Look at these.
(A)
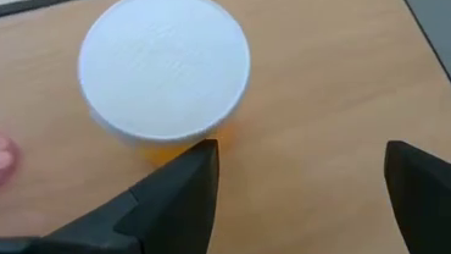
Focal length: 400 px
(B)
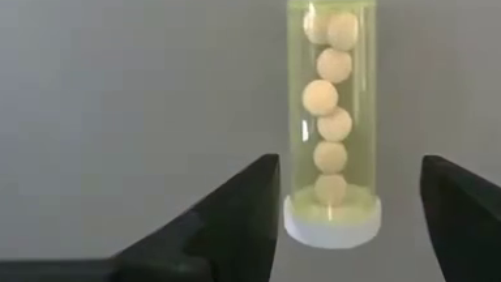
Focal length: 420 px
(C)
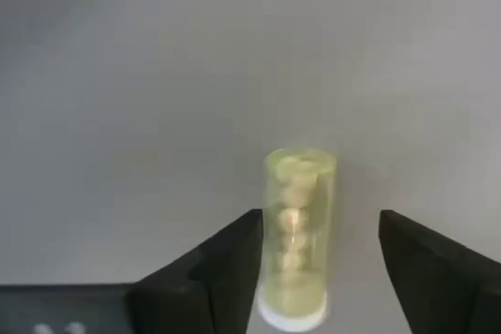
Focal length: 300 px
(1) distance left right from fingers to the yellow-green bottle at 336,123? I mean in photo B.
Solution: The lateral shift required before the jaws line up with the yellow-green bottle at 336,123 is 0.4cm to the left.
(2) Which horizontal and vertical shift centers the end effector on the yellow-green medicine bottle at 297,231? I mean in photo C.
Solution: To face the yellow-green medicine bottle at 297,231 head-on, the hand should translate 0.9cm to the left and 0.8cm down.
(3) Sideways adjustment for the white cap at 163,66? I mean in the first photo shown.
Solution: Measured left/right from the fingertips, the white cap at 163,66 sits 3.9cm to the left.
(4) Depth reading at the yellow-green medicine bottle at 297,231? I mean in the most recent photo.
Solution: The depth of the yellow-green medicine bottle at 297,231 is 11.8cm.
